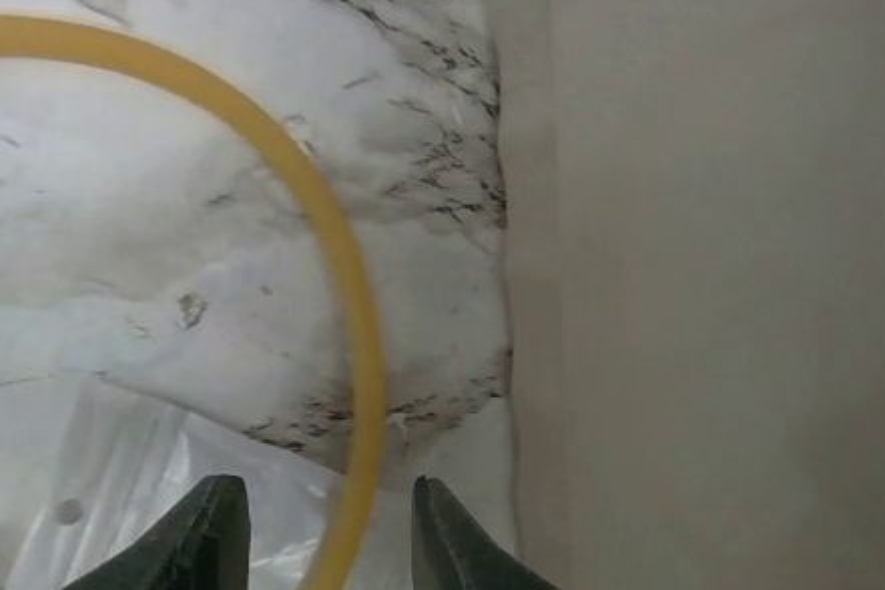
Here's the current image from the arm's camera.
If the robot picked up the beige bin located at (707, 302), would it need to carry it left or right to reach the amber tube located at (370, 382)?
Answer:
left
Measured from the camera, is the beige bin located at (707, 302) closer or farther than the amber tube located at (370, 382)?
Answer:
closer
